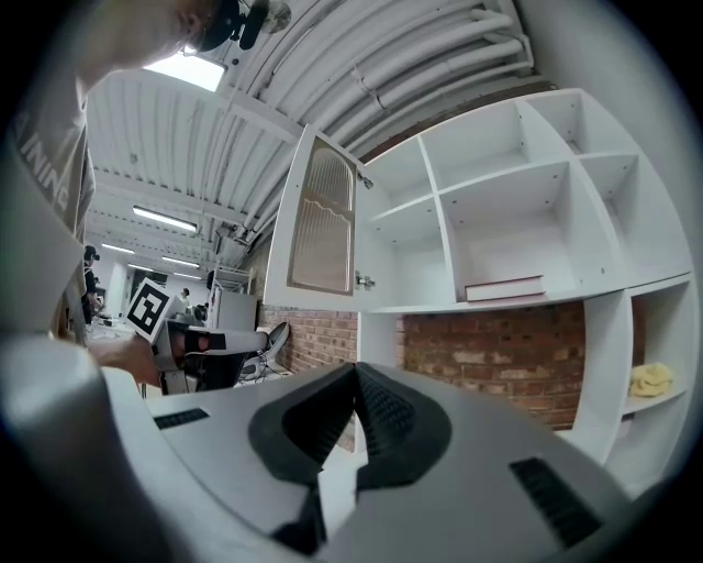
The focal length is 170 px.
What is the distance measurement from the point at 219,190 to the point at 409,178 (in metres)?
2.717

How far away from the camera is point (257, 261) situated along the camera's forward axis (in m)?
2.679

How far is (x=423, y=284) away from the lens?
2.086ft

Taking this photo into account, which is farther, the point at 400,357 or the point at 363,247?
the point at 400,357

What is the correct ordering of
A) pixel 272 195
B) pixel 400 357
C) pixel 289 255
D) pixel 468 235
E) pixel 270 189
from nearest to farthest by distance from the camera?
pixel 289 255 < pixel 468 235 < pixel 400 357 < pixel 270 189 < pixel 272 195

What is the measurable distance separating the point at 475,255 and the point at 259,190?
2.596 metres

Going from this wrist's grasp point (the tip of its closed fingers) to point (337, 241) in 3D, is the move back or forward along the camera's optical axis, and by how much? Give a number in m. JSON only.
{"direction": "forward", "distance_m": 0.389}

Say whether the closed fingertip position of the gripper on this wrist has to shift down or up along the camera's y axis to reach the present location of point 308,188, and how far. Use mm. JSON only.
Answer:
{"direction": "up", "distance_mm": 325}

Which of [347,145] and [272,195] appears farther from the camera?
[272,195]

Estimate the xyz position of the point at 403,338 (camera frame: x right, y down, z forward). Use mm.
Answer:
(227, 259, 721)

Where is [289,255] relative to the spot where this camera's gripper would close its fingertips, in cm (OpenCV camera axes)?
(-14.8, -11.5, 27.2)

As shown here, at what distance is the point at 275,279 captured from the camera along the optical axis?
34.5cm

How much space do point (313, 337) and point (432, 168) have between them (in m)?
1.201

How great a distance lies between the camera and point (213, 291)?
1.967m

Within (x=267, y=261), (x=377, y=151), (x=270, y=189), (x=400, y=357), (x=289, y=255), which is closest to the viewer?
(x=289, y=255)

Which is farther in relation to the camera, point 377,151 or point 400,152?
point 377,151

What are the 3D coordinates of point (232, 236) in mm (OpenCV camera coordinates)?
(-2332, -854, 2707)

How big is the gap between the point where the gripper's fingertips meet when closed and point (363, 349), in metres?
0.442

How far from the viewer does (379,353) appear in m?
0.574

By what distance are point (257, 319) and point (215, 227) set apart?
2.270 metres

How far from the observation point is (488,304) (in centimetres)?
29.5

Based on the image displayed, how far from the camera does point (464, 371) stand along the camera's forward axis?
0.519 metres

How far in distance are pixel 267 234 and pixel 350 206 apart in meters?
2.538

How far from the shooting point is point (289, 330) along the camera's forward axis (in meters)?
1.455

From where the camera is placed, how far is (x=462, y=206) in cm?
43.9

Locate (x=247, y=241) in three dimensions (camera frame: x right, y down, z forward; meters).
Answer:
(-1.906, -0.720, 2.633)

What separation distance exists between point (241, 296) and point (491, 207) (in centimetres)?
252.6
